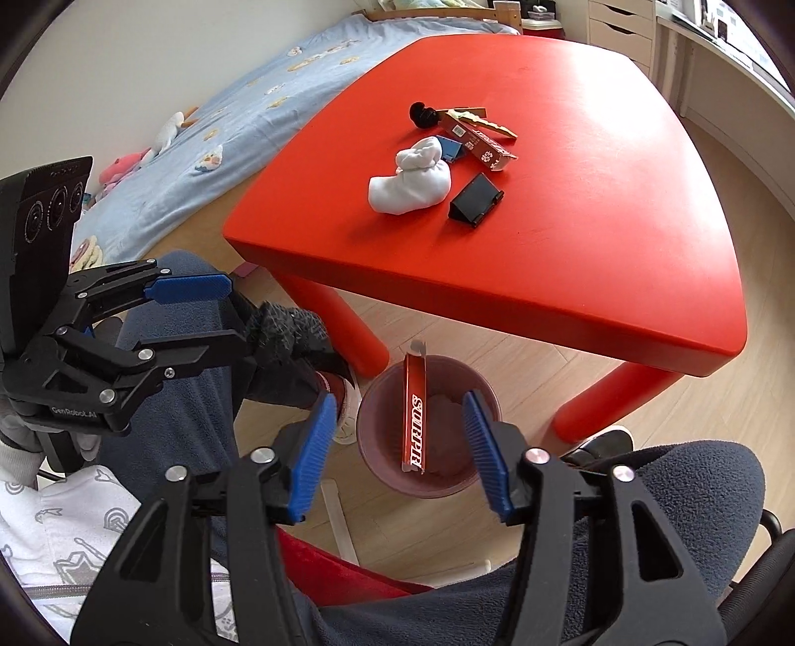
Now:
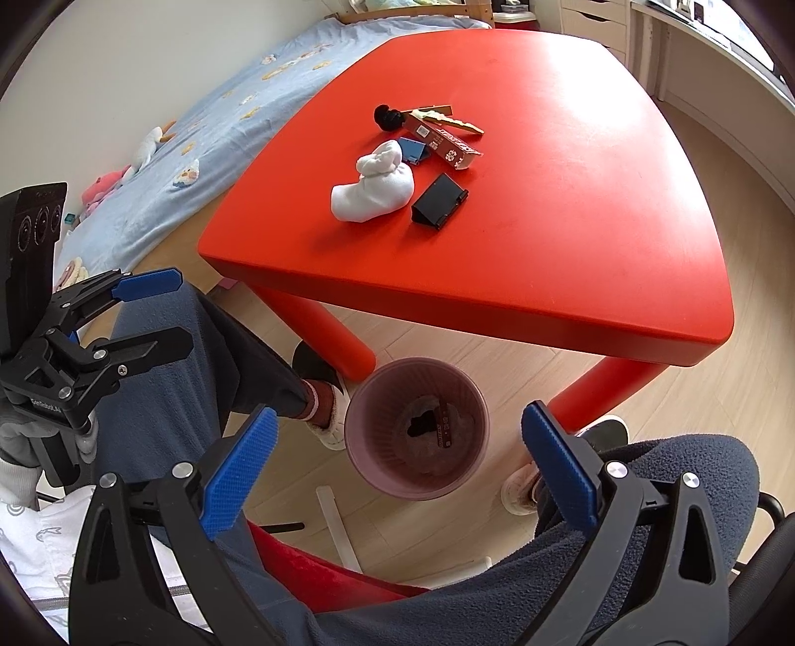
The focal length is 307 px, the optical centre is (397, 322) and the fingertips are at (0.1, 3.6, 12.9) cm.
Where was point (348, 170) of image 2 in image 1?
[383, 163]
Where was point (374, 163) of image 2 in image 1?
[414, 157]
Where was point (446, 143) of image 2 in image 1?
[482, 144]
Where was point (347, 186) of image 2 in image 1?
[385, 178]
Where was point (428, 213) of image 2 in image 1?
[465, 211]
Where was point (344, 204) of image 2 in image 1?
[382, 196]
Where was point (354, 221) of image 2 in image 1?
[390, 213]
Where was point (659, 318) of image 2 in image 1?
[679, 327]
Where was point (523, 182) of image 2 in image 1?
[556, 188]
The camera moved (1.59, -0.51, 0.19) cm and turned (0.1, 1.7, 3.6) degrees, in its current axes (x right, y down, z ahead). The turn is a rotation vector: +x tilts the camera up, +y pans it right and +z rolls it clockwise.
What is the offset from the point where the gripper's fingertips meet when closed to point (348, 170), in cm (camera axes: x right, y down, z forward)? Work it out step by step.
In image 1: (383, 163)
Lens distortion: too large to triangulate
Depth: about 26.6 cm
Right of the camera: about -4.6 cm
Down from the camera: about -14.6 cm
From the fingertips = (right, down, depth) - fingertips = (-4.6, -14.6, 26.6) - (0.1, 3.6, 12.9) = (-4.7, -18.2, 13.7) cm
If I closed now, would that point be between the fingertips? no
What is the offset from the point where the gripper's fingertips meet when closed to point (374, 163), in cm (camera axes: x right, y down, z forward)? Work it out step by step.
In image 1: (414, 157)
Lens distortion: too large to triangulate
Depth: about 19.6 cm
Right of the camera: about -1.6 cm
Down from the camera: about -11.2 cm
From the fingertips = (right, down, depth) - fingertips = (-1.6, -11.2, 19.6) - (0.1, 3.6, 12.9) = (-1.7, -14.8, 6.7) cm
If I closed now, would that point be between the fingertips? no
